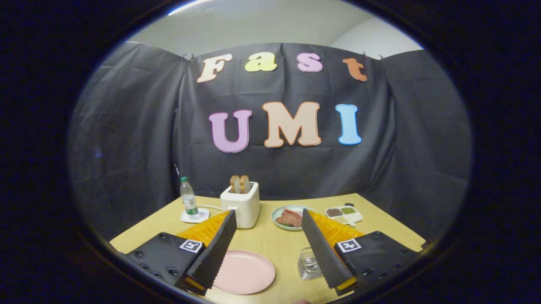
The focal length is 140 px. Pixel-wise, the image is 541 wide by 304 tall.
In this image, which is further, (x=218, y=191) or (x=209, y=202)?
(x=218, y=191)

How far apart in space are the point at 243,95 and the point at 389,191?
1.231 m

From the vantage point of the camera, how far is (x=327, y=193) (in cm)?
81.3

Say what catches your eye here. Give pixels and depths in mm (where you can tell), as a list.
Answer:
- boxy white toaster [241, 204]: 452 mm
- compartment tray [344, 214]: 518 mm
- pale wood-grain table [270, 240]: 411 mm
- wire cutlery holder [309, 264]
- bottle [189, 198]: 480 mm

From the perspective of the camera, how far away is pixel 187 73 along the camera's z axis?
2.557ft

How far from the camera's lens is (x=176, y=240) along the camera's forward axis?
5.9 centimetres

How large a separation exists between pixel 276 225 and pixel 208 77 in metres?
1.174

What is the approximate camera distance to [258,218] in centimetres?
56.7

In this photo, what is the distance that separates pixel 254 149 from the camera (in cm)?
82.1

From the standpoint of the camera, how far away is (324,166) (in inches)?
31.94

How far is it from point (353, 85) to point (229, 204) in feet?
3.660

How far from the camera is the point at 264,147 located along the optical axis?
0.818 meters

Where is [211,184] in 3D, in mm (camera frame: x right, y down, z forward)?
(-414, 209, 849)

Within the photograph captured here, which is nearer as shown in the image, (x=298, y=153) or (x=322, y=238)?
(x=322, y=238)

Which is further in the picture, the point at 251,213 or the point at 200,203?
the point at 200,203

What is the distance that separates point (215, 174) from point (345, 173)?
834 mm

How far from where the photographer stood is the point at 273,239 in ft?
1.364

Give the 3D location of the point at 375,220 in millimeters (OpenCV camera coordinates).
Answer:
(454, 323, 426)
